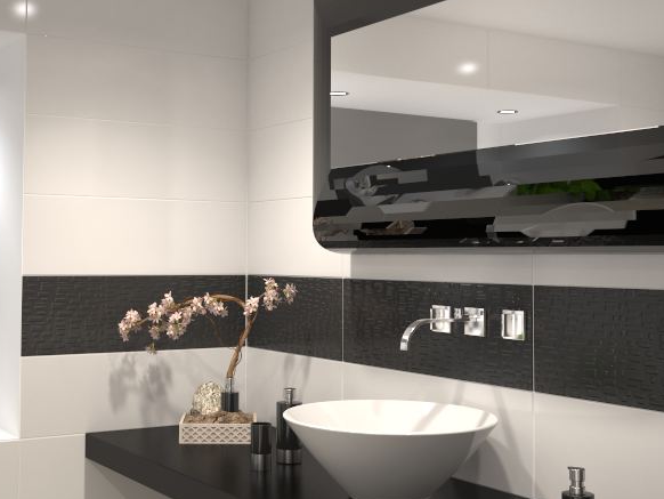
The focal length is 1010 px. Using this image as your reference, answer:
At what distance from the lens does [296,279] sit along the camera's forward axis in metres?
3.65

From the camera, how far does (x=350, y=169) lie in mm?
2937

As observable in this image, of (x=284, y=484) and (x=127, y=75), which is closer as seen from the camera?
(x=284, y=484)

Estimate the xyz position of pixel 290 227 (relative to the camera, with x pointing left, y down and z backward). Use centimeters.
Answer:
(15, -8, -368)

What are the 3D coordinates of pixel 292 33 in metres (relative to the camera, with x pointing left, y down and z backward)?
(0.14, -0.79, -3.68)

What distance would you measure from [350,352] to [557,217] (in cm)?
118

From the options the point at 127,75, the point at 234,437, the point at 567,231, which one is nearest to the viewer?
the point at 567,231

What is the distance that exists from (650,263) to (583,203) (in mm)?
260

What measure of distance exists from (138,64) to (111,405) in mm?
1249

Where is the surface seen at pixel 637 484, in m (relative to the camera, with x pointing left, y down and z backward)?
(-0.71, 0.55, -2.44)

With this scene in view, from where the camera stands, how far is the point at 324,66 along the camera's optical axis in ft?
10.0

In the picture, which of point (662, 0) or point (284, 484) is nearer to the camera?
point (662, 0)

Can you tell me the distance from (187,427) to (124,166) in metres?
0.97

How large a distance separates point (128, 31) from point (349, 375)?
1.48 m

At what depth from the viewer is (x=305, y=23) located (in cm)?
361

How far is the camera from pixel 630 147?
2.13 m

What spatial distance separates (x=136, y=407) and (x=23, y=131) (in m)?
1.07

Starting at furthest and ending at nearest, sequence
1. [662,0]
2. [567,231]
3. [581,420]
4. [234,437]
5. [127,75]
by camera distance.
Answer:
[127,75] → [234,437] → [581,420] → [567,231] → [662,0]

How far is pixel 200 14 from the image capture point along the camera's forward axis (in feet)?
12.5

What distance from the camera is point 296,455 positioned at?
3.09 meters

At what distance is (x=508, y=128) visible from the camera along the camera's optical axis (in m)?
2.41

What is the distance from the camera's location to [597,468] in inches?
99.6

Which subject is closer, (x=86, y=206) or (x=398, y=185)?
(x=398, y=185)
